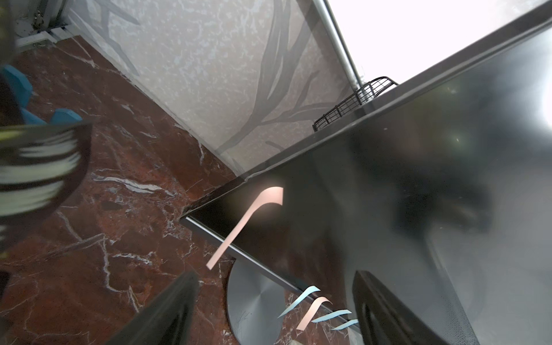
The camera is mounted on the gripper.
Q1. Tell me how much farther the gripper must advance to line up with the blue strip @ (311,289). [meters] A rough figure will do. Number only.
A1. 0.12

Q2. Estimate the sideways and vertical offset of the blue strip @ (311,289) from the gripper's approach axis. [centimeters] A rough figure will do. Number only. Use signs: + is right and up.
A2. 5, -19

